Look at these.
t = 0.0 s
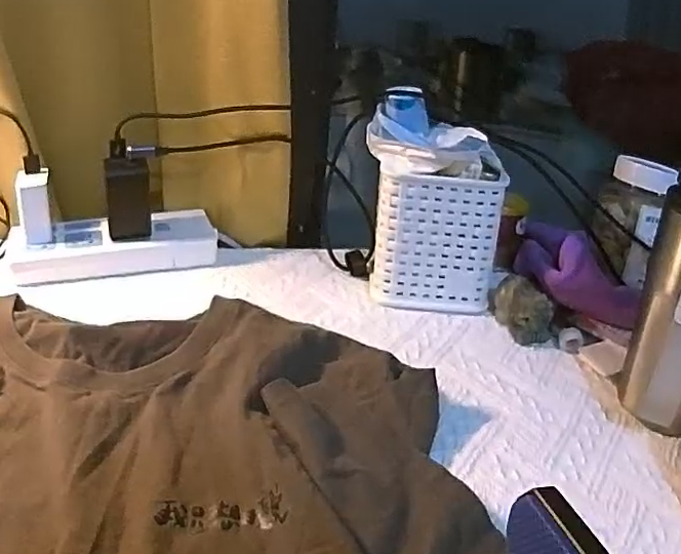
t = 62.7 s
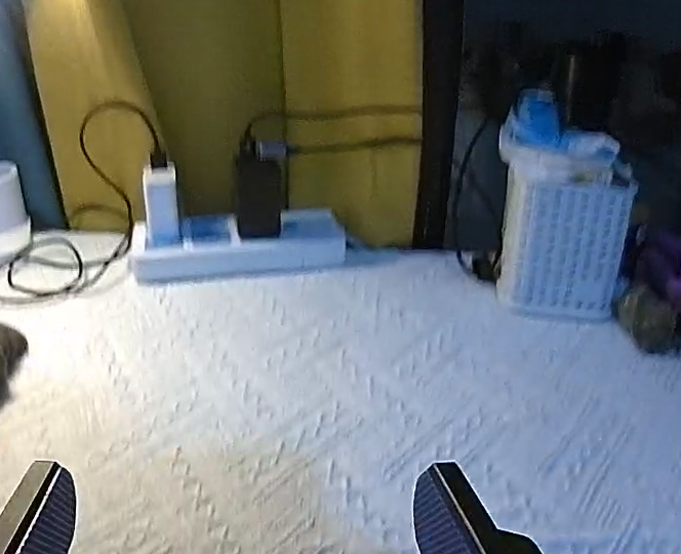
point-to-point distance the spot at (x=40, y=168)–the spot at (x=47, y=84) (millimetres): 95
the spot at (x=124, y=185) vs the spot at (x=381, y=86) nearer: spot at (x=381, y=86)
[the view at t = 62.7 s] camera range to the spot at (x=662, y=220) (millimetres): 546
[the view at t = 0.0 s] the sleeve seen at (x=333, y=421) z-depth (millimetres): 371
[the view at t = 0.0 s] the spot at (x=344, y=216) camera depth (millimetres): 587
